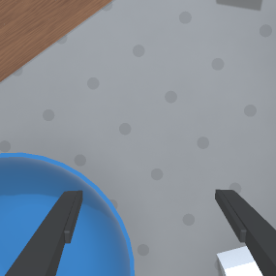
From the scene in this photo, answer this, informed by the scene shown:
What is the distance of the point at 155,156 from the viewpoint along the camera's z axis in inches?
11.02

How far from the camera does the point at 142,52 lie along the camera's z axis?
27.1 centimetres

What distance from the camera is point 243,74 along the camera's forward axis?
272 mm

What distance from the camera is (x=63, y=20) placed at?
959mm

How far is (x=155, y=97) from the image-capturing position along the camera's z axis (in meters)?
0.275

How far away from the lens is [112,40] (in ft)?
0.888

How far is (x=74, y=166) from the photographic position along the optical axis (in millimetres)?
282
